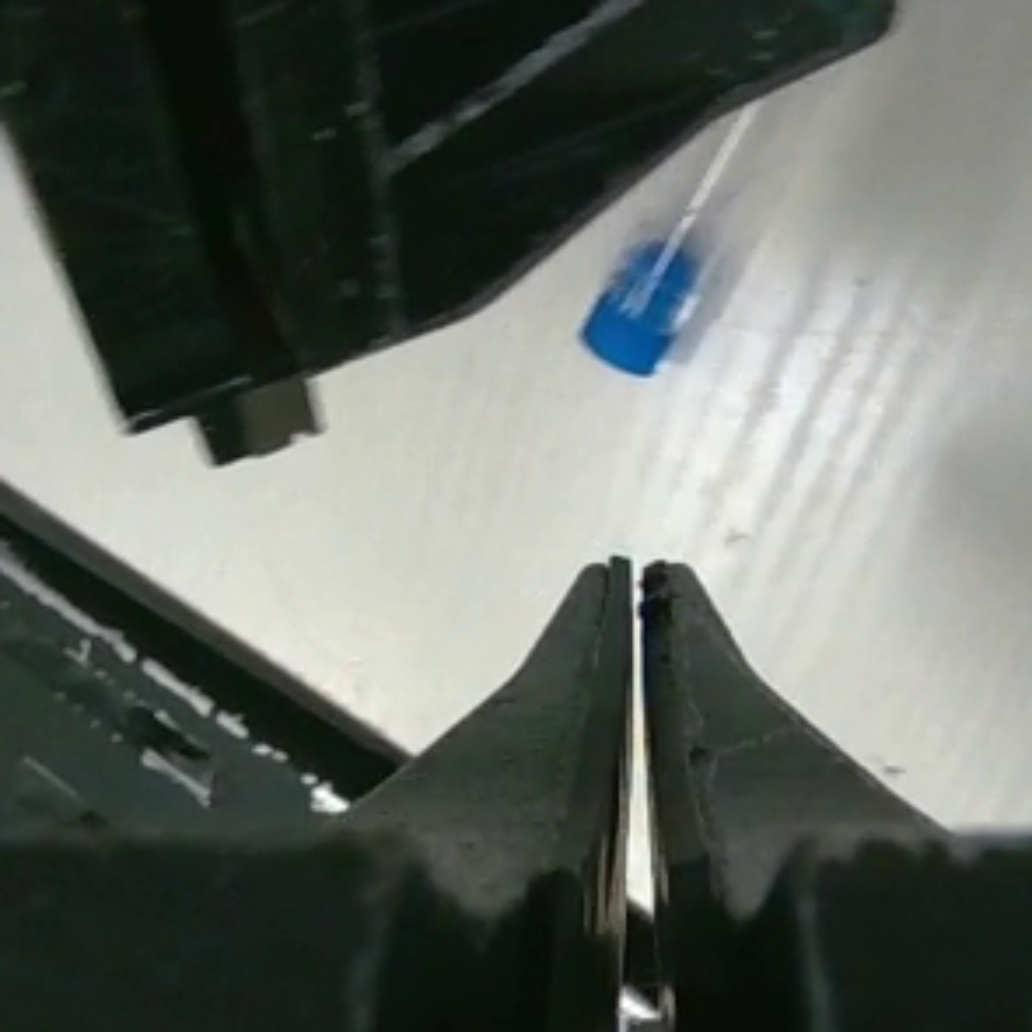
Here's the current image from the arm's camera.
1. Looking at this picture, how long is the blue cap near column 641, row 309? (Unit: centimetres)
2.1
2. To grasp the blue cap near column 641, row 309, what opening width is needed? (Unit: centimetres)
1.3
